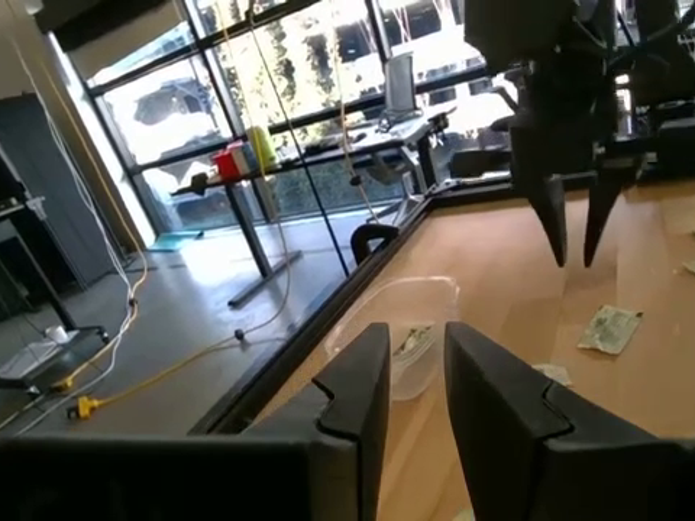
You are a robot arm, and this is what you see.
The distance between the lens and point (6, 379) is 97 inches.
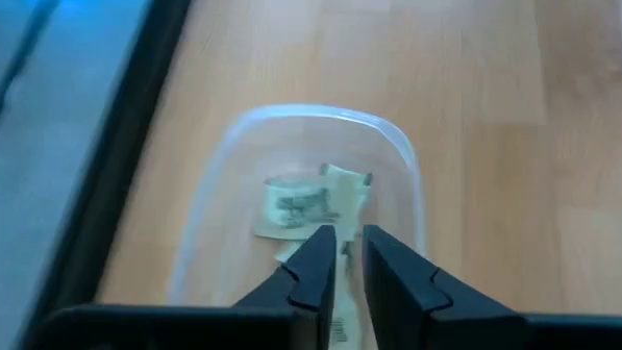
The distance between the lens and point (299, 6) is 9 inches.
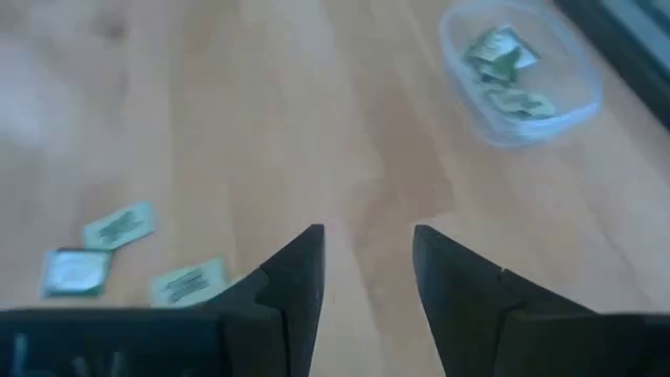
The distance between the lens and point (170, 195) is 12 inches.
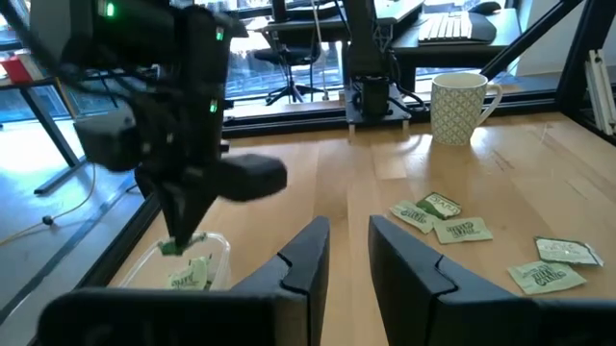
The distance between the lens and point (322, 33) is 39 inches.
